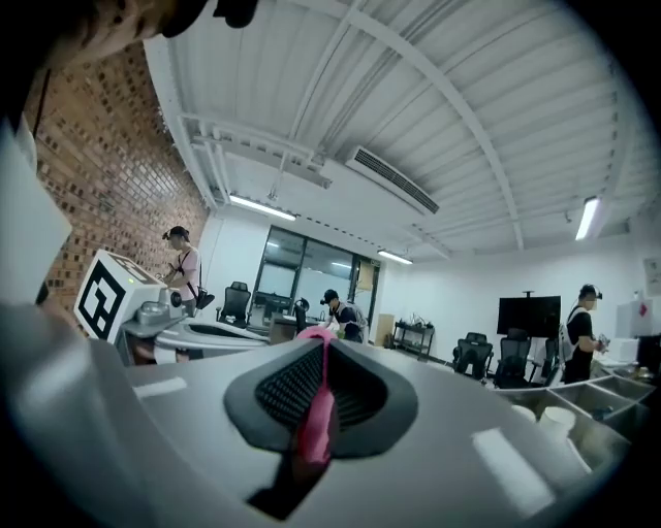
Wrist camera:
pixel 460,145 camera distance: 118 centimetres
